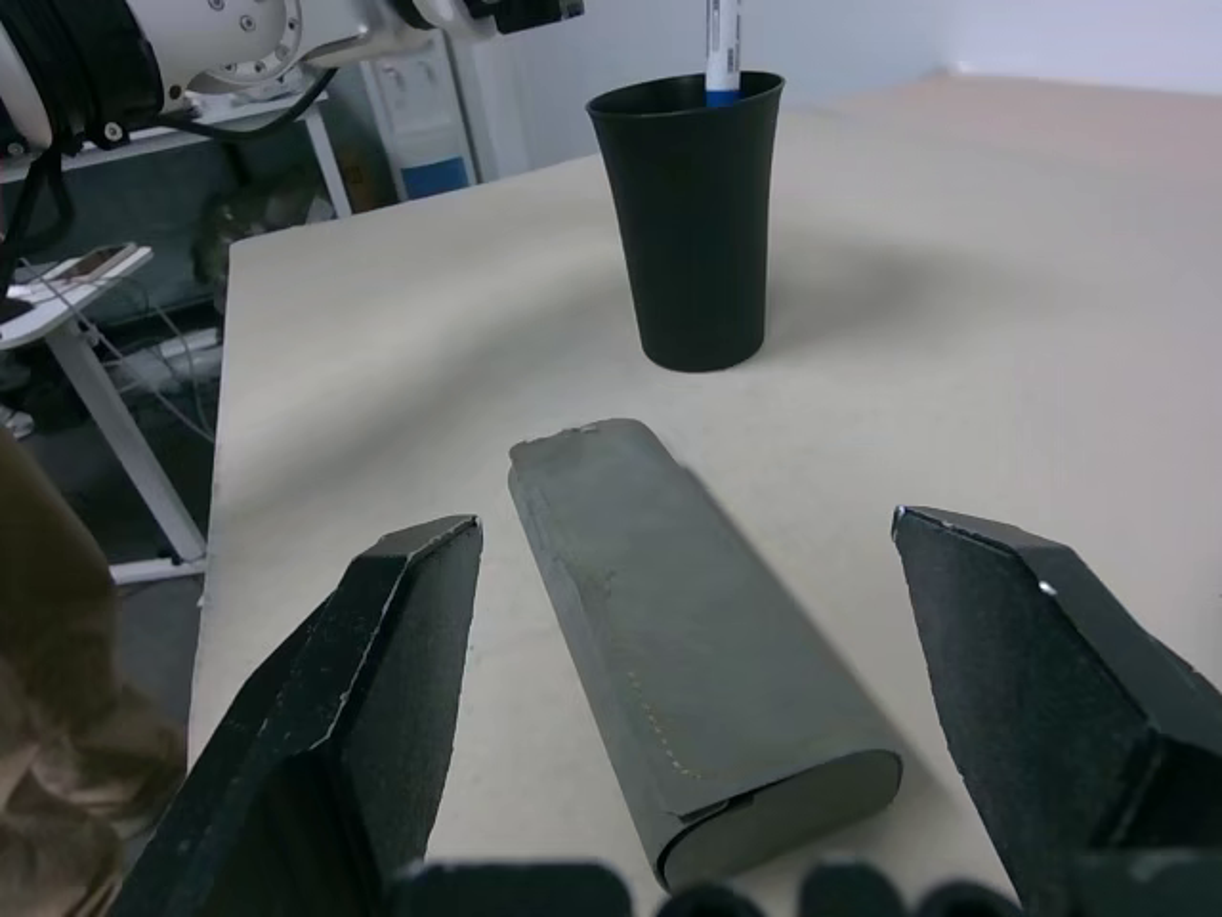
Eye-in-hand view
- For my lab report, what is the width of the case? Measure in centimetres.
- 5.5 centimetres
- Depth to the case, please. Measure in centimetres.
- 17.0 centimetres
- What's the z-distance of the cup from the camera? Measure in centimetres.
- 28.9 centimetres
